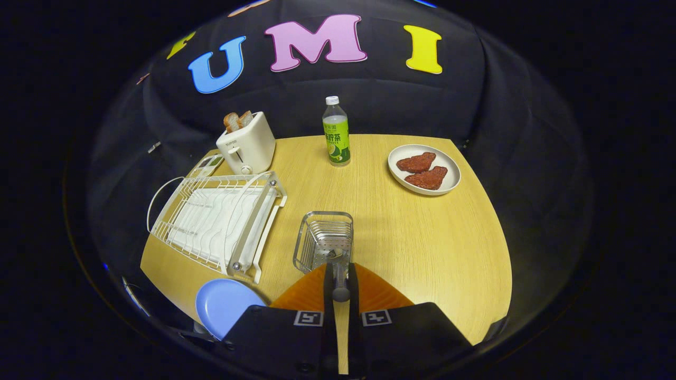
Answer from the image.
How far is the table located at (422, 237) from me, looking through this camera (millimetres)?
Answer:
303
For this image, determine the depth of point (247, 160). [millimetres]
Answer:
433
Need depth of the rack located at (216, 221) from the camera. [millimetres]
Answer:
363
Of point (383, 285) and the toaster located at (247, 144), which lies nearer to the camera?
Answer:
point (383, 285)
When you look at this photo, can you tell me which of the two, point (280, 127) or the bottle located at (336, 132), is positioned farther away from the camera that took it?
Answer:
point (280, 127)
